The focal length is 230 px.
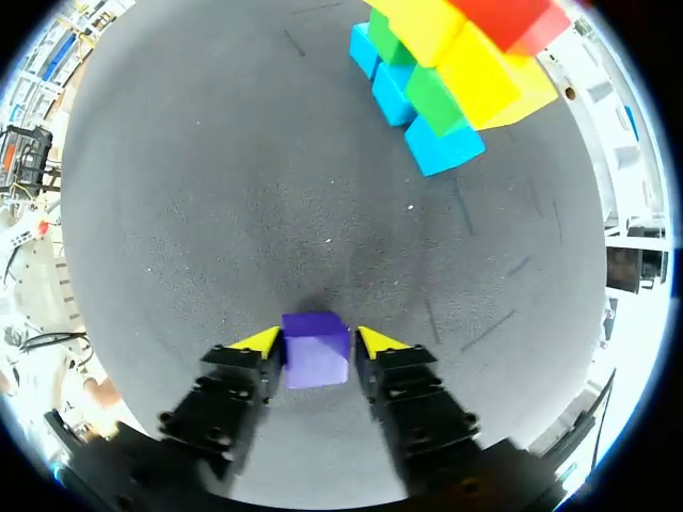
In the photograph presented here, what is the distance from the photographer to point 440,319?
0.122 meters

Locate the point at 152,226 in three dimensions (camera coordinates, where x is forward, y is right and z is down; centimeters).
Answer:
(12.2, -12.2, -1.5)

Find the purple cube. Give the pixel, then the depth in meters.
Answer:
[317, 350], 0.092 meters

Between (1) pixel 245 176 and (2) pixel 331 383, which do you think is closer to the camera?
(2) pixel 331 383

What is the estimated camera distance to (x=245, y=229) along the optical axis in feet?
0.396

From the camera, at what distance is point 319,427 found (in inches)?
5.03

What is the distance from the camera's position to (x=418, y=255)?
0.393 feet

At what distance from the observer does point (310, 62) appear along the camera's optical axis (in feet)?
0.374

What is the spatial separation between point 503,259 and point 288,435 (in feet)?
0.668

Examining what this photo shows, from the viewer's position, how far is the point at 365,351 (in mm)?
86

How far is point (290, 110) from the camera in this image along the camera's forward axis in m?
0.116

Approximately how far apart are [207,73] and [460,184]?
0.649ft

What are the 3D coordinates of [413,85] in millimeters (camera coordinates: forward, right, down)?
(75, 38, -72)

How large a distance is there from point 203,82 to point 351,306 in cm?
19.0

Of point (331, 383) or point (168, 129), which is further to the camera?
point (168, 129)

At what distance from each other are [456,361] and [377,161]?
0.140 meters

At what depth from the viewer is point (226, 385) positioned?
6.2 cm
